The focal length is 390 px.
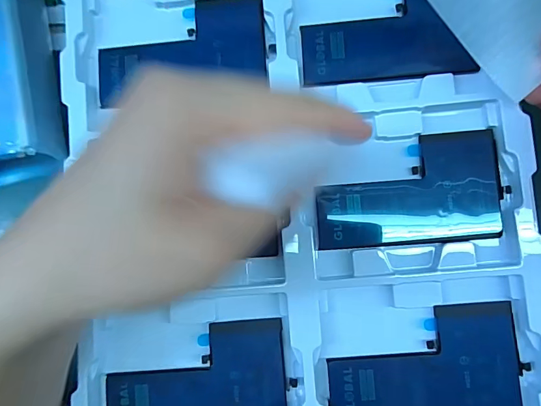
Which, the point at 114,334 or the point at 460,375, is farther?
the point at 114,334

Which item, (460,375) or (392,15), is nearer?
(460,375)

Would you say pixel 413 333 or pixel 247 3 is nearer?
pixel 413 333

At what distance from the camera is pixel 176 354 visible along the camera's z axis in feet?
0.78

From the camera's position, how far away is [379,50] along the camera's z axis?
0.24 m

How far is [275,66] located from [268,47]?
0.74 inches

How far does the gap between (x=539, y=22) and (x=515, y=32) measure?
1.1cm

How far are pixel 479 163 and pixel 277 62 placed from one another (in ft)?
0.45

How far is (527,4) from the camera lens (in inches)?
7.36

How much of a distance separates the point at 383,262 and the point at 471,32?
0.13 metres

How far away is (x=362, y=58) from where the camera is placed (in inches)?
9.56

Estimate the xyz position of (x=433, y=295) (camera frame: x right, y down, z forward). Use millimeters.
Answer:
(96, 54, 222)

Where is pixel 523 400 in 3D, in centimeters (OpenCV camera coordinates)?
(14.5, 11.3, 21.3)

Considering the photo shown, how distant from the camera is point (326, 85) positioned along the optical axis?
9.60 inches

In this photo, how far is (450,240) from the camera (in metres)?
0.23

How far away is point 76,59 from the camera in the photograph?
10.17 inches

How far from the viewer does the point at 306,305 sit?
0.738 feet

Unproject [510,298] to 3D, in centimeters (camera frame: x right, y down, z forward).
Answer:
(14.0, 5.6, 21.8)

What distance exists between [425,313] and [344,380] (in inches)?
2.45

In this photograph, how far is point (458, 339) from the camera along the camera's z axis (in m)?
0.22

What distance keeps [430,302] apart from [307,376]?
0.08 m
